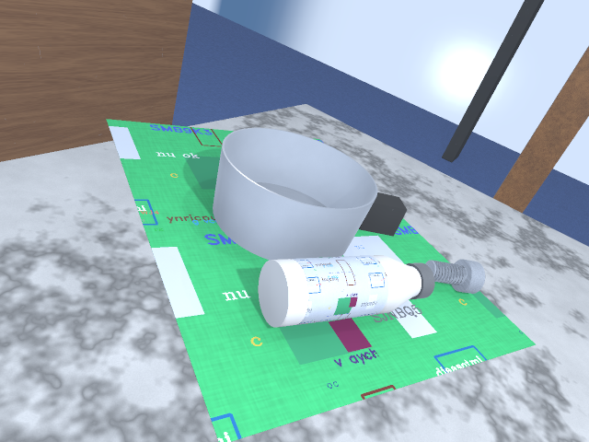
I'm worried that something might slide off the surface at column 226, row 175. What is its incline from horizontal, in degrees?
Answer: 86 degrees
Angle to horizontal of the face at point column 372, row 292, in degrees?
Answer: 58 degrees
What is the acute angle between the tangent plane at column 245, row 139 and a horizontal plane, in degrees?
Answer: 86 degrees
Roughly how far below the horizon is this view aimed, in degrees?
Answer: 30 degrees
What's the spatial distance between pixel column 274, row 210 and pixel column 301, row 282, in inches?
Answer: 3.0 inches
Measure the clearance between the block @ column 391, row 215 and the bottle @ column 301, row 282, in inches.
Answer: 3.4 inches
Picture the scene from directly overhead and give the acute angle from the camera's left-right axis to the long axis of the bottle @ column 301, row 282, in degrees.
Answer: 25 degrees
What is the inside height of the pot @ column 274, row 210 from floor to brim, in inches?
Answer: 2.4 inches
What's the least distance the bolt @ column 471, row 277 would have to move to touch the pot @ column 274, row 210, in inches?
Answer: 2.8 inches
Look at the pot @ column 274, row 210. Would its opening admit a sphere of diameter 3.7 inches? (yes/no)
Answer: yes
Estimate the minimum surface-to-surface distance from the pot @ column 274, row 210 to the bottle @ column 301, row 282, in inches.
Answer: 1.0 inches
